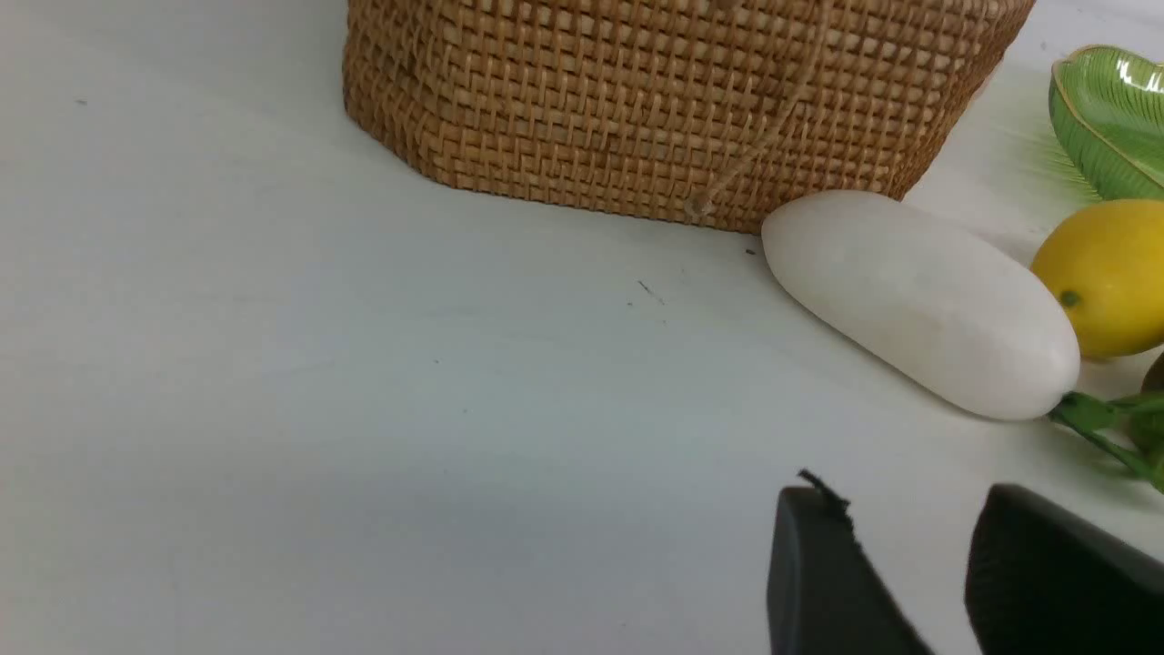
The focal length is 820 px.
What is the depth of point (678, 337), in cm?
30.4
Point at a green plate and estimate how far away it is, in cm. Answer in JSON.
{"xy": [1105, 80], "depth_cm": 53.6}
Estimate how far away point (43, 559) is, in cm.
18.3
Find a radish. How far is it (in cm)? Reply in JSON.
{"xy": [898, 278], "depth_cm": 29.8}
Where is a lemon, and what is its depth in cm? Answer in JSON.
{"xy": [1097, 265], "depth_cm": 32.4}
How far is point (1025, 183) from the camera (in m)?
0.48
